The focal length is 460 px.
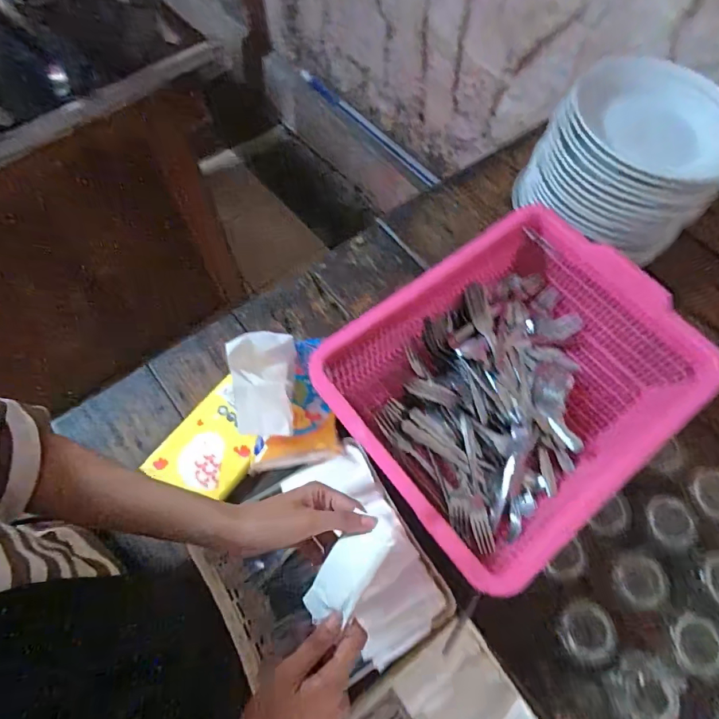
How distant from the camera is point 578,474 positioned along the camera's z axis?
1.729 feet

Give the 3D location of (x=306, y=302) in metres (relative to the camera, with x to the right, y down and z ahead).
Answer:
(-0.078, -0.085, 0.683)

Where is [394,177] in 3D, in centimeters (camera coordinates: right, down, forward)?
(11.8, -60.6, 153.1)

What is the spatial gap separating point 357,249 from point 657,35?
637 millimetres

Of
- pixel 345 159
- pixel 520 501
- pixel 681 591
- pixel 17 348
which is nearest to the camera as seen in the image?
pixel 681 591

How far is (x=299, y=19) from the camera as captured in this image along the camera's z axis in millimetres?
1475

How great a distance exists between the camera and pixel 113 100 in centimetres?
72.2

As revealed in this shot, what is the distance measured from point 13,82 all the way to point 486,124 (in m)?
1.01

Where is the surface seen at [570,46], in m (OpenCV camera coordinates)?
(0.402, -0.595, 0.876)

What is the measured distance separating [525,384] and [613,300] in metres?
0.16

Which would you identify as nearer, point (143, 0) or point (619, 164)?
point (619, 164)

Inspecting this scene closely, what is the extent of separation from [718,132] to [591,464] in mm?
438

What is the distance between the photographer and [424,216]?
2.510 feet

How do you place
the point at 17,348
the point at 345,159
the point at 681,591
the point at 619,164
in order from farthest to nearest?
the point at 345,159, the point at 17,348, the point at 619,164, the point at 681,591

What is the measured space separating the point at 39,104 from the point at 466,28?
2.978ft

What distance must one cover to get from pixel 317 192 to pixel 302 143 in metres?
0.18

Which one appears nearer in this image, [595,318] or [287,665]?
[287,665]

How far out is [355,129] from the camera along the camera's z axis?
4.919 feet

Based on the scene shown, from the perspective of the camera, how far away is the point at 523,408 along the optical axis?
55.5 centimetres

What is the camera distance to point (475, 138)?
125.4 centimetres

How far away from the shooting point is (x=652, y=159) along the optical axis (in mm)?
594

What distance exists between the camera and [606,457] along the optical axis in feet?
1.74

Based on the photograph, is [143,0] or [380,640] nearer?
[380,640]
